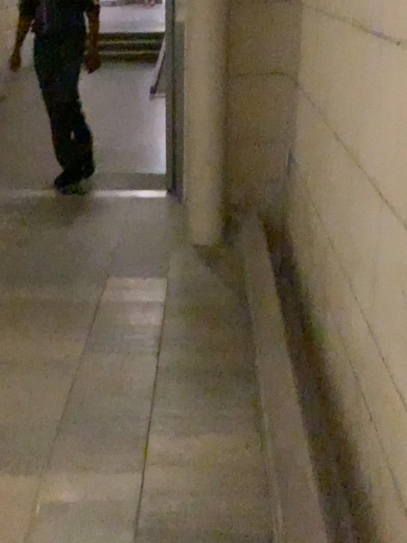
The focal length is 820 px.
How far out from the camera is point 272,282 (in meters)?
3.90

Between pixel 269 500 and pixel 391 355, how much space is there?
599 mm

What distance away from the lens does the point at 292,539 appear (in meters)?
2.19

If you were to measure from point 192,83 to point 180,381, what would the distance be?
1773 mm

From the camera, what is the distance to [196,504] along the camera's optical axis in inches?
92.2

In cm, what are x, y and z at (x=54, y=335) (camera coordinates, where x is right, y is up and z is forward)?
(-62, -27, 340)

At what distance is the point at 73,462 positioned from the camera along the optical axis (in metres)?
2.53

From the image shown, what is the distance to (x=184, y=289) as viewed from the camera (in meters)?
3.86

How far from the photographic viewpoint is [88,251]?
435 centimetres

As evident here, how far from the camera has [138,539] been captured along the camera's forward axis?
2.19 meters

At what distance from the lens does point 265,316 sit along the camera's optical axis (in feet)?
11.3

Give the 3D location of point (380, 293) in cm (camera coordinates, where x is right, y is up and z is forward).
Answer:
(46, -6, 221)

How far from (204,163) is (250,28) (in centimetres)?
101

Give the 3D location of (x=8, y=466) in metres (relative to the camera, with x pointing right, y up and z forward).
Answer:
(-0.60, -0.60, 2.50)

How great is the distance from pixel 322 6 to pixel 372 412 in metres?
1.67

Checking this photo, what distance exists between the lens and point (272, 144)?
4.71 m
